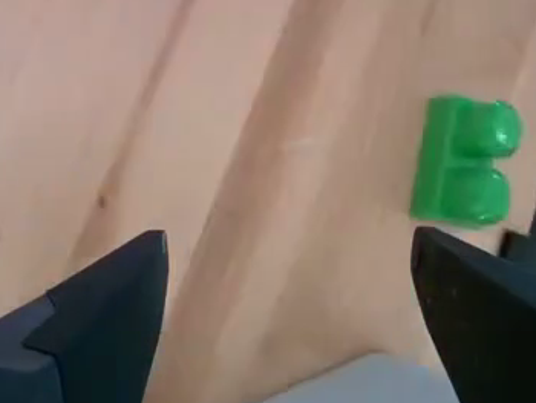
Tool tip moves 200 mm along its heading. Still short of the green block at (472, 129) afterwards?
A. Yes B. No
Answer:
B
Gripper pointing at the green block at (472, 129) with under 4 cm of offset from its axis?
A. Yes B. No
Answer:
B
